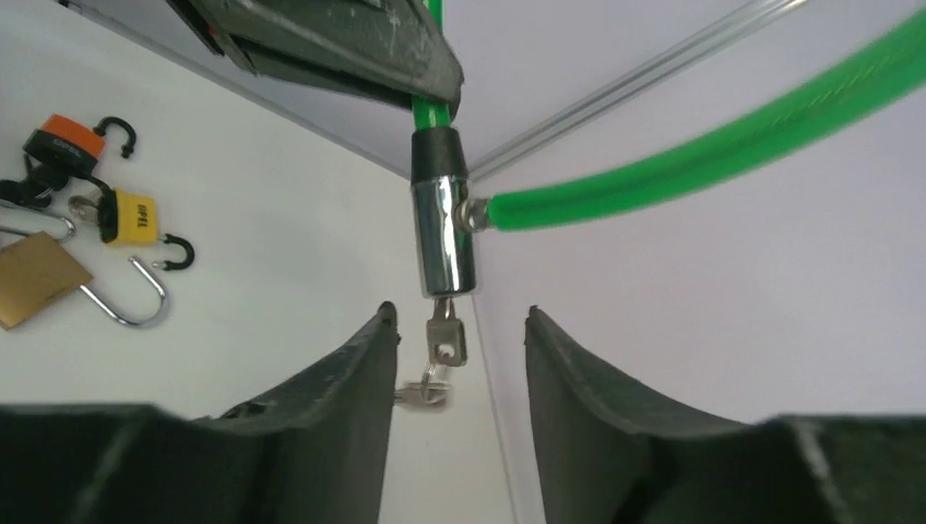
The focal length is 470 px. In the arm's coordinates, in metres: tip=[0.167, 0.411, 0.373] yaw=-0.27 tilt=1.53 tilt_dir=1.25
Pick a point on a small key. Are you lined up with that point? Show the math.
Small key: pixel (444, 330)
Spot straight below the gripper: (446, 321)
Gap right in the image ≈ 0.001 m
Gap up in the image ≈ -0.002 m
Image right, in the arm's axes = (cos(yaw), sin(yaw)) = (cos(-0.27), sin(-0.27)) = (0.964, -0.267)
Image up, in the arm's axes = (-sin(yaw), cos(yaw)) = (0.267, 0.964)
Move = gap right × image right + gap up × image up = 0.001 × (0.964, -0.267) + (-0.002) × (0.267, 0.964) = (0.000, -0.002) m
Target = tip + move = (0.167, 0.411) + (0.000, -0.002) = (0.167, 0.409) m
Length of the move = √(0.000² + (-0.002)²) = 0.002 m
Lined up (within 0.02 m)? 0.002 < 0.02, so yes
